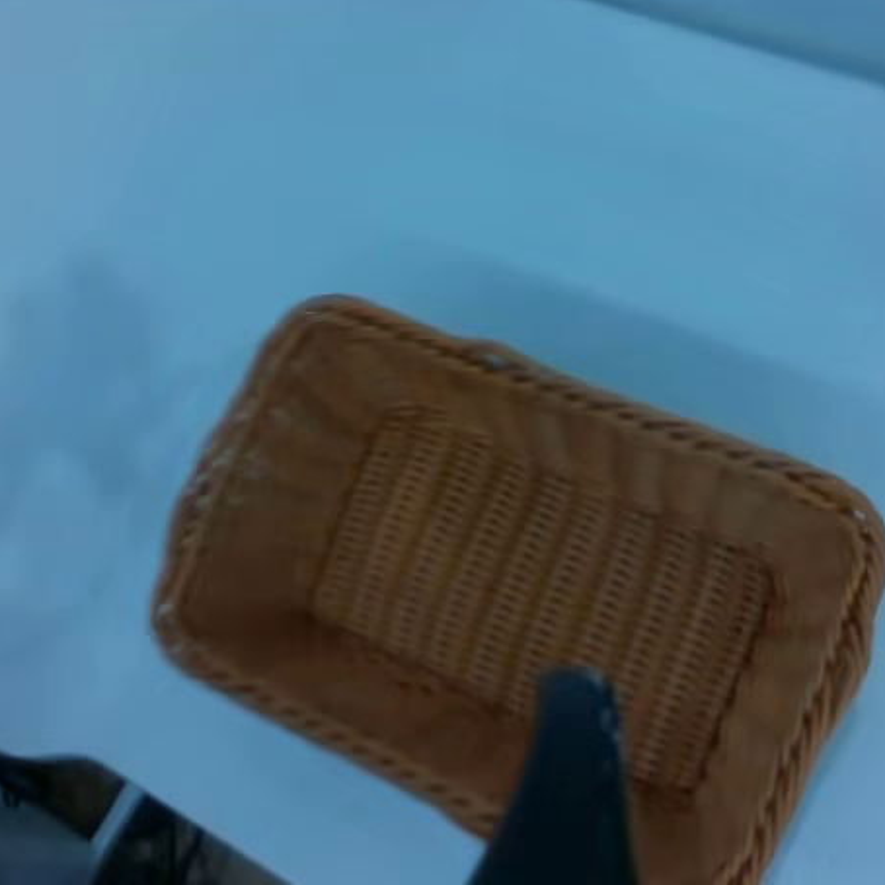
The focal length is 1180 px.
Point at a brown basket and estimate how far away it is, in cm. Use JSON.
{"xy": [521, 574], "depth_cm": 63.4}
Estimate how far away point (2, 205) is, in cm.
87.5
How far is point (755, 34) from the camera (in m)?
0.78
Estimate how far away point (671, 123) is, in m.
0.77
